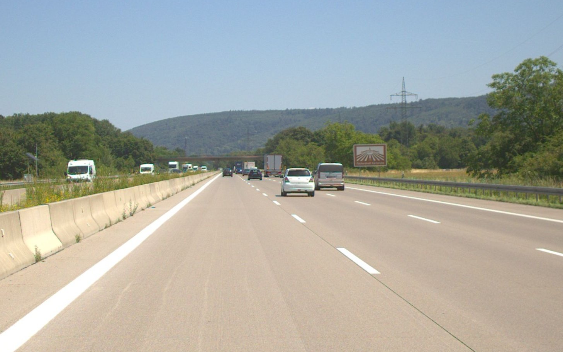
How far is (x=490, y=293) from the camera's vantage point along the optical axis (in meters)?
16.0

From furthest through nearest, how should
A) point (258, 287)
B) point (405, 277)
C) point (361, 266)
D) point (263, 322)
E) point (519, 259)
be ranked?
point (519, 259) > point (361, 266) > point (405, 277) > point (258, 287) > point (263, 322)

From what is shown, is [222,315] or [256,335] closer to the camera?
[256,335]

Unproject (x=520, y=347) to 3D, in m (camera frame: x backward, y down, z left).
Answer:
(-11.30, 1.45, -2.03)

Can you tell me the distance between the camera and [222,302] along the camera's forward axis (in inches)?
580

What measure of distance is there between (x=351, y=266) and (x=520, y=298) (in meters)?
5.00

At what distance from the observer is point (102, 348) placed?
10989 mm

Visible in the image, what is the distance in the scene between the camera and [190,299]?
15000 mm

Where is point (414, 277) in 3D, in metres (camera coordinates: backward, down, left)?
(-18.25, 1.39, -1.83)

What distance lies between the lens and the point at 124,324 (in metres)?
12.6

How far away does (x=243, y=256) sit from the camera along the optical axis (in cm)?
2228

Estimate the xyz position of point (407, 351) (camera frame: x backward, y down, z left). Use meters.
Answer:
(-10.98, 1.44, -1.04)

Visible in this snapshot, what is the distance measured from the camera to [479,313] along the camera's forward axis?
13870 mm

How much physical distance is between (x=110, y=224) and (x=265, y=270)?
12466 millimetres

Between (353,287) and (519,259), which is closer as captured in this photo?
(353,287)

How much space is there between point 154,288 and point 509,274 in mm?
5499

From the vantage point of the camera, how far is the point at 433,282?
57.5ft

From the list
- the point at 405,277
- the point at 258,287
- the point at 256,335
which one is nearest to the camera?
the point at 256,335

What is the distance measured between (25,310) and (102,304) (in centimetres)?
102

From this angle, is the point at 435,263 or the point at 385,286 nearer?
the point at 385,286

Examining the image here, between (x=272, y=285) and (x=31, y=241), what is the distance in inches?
199

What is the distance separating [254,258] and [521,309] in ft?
26.1

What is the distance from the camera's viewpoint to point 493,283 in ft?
57.4
